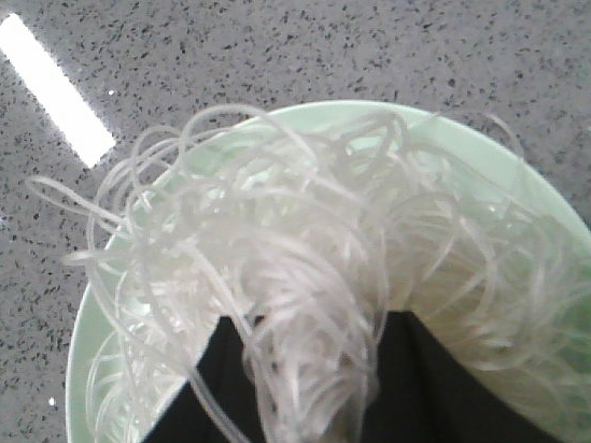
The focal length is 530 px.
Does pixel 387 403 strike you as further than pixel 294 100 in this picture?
No

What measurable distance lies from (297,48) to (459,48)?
67 mm

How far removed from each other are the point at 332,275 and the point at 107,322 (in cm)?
11.6

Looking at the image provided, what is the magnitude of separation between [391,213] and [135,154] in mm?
132

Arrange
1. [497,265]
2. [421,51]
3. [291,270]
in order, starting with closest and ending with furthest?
1. [291,270]
2. [497,265]
3. [421,51]

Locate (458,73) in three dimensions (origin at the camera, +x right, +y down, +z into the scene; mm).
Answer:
(63, -58, 205)

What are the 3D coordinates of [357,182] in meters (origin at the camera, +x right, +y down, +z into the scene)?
(0.018, -0.011, 0.152)

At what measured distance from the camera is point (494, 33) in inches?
8.11

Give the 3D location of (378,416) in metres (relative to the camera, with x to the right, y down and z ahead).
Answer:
(0.013, 0.031, 0.086)

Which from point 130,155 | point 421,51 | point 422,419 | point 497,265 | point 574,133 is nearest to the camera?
point 422,419

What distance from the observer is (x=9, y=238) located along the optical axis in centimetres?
24.1

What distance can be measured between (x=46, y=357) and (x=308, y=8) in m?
0.184

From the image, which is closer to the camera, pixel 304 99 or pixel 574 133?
pixel 574 133

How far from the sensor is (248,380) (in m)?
0.092

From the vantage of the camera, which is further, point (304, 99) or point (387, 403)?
point (304, 99)

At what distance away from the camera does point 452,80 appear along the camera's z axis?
0.673ft

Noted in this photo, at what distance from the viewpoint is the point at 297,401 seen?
94mm

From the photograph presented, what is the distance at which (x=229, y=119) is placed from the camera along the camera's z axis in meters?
0.228

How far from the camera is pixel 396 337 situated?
0.104 m

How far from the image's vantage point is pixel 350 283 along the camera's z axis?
120 millimetres

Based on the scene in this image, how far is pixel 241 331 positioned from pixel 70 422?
11.6 centimetres

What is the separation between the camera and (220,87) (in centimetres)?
23.3

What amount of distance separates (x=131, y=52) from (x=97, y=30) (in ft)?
0.082
